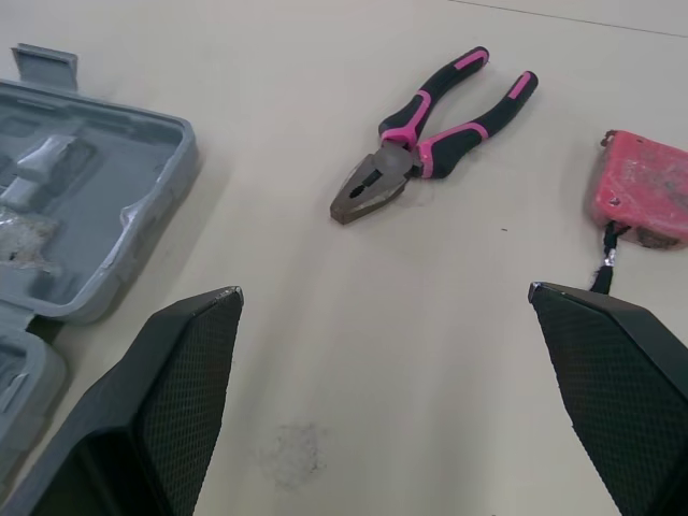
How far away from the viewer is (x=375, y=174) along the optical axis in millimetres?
221

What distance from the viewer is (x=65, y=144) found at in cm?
23.0

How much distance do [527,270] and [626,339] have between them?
0.146 metres

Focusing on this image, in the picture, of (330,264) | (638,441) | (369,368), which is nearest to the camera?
(638,441)

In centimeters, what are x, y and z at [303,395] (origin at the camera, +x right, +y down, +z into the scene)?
(-1.8, 5.8, 17.9)

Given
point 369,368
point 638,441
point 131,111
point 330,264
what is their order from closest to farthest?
1. point 638,441
2. point 369,368
3. point 330,264
4. point 131,111

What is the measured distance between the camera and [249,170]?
23.8 cm

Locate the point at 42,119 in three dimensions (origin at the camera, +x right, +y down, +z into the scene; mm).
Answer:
(-181, -82, 250)

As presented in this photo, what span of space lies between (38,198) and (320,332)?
165 millimetres

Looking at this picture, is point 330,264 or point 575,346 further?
point 330,264

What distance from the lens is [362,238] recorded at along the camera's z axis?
21.8cm

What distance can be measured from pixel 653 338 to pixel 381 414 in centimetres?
12.4

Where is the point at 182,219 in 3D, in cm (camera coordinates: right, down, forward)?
(-8.6, -2.0, 22.1)

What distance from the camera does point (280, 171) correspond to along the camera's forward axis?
0.238m

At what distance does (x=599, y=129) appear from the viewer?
250 millimetres

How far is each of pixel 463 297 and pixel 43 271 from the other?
196mm

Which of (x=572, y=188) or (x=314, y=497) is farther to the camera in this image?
(x=572, y=188)

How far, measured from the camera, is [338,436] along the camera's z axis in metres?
0.171

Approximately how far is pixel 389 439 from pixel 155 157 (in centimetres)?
18.8

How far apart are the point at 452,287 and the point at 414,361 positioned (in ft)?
0.136

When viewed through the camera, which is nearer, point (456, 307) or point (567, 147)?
point (456, 307)

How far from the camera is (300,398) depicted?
0.584 ft

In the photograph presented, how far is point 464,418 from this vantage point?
0.173 meters
